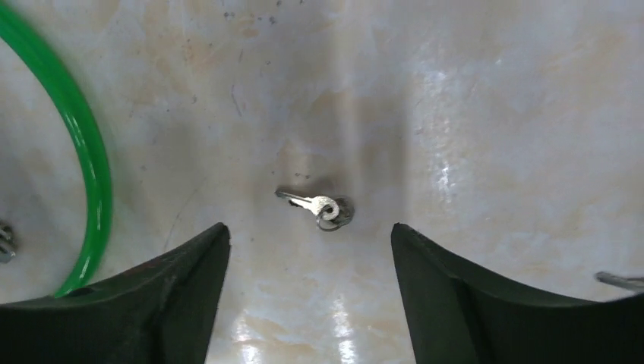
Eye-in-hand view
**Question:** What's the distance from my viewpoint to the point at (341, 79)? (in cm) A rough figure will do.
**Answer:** 15 centimetres

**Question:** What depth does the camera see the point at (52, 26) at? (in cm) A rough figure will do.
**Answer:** 16 centimetres

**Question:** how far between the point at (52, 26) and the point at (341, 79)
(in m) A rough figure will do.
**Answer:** 0.14 metres

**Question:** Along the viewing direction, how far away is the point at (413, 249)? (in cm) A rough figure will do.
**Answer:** 12 centimetres

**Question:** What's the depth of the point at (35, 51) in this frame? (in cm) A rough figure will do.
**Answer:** 16 centimetres

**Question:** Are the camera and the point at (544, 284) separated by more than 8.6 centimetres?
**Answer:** yes

